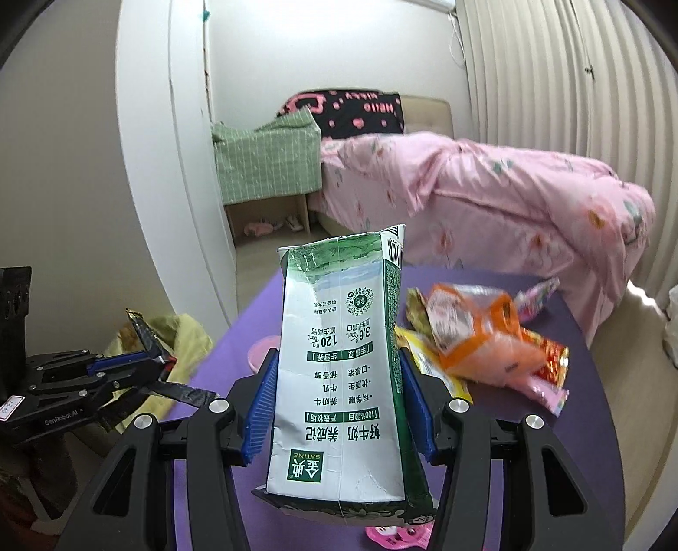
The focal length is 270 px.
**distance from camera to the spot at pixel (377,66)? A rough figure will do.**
1873 millimetres.

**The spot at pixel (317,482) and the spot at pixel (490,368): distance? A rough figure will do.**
201 millimetres.

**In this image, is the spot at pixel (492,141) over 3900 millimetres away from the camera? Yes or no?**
No.

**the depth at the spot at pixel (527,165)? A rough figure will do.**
434 millimetres.

